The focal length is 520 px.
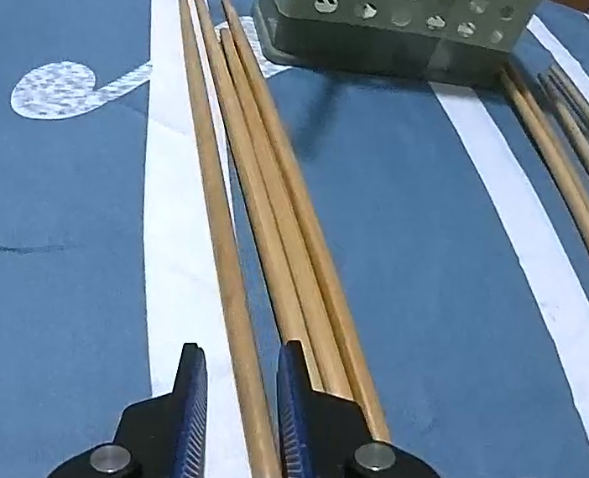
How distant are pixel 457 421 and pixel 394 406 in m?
0.020

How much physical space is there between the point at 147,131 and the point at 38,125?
0.130ft

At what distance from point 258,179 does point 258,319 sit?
0.049 metres

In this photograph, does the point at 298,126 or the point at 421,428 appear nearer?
the point at 421,428

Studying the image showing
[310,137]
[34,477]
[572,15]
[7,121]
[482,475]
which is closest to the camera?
[34,477]

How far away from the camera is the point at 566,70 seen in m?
0.303

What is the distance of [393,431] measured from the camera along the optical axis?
5.13 inches

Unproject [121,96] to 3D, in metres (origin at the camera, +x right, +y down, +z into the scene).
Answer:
(-0.064, -0.054, 0.181)

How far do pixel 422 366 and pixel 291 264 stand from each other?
0.049 m

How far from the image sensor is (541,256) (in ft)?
0.604

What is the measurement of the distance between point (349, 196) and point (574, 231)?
104mm

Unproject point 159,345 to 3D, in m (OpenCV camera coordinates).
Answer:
(-0.035, 0.028, 0.129)

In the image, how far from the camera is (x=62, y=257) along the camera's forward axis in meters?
0.137

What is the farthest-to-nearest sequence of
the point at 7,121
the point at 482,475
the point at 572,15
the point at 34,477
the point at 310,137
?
the point at 572,15, the point at 310,137, the point at 7,121, the point at 482,475, the point at 34,477

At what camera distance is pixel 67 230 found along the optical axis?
0.466 feet

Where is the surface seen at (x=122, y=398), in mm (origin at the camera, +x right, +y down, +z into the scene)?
(-42, 40, 118)

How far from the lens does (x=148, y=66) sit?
19.5cm

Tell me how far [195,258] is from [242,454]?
0.058m

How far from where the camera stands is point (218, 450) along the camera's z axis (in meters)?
0.117

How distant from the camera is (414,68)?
23.3 centimetres

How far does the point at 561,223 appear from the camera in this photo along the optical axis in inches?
7.86

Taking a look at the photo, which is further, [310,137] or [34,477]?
[310,137]

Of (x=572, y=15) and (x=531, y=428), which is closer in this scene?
(x=531, y=428)
